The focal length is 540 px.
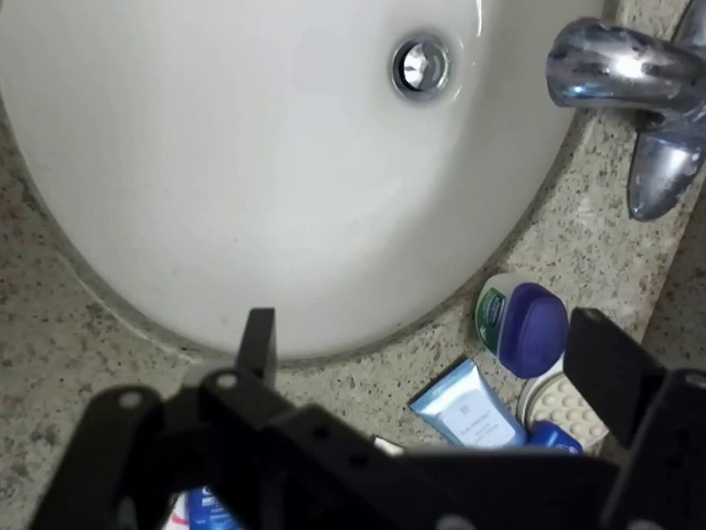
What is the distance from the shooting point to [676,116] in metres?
0.30

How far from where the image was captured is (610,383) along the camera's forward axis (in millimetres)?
139

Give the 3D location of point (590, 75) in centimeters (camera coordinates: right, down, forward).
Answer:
(10.6, -8.5, 25.0)

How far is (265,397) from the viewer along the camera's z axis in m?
0.11

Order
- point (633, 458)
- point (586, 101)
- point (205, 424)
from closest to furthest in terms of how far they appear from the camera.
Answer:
point (633, 458) → point (205, 424) → point (586, 101)

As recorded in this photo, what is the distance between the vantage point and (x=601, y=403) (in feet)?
0.47

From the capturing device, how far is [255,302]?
0.34 m

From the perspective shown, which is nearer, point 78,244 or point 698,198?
point 78,244

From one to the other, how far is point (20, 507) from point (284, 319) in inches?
8.03

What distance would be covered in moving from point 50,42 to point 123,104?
4.6 centimetres

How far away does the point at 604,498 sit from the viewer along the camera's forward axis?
0.08 meters

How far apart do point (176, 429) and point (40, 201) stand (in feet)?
0.73

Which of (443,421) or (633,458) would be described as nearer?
(633,458)

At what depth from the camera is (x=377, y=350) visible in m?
0.36

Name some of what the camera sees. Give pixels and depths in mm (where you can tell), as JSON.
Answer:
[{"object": "purple-lidded Vaseline jar", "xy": [521, 329], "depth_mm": 316}, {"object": "sink", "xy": [254, 183]}]

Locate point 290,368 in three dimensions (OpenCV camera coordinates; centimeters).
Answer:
(-4.1, 6.7, 34.8)

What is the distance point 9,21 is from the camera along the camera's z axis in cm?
25.4

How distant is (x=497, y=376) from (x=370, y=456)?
32.1 centimetres
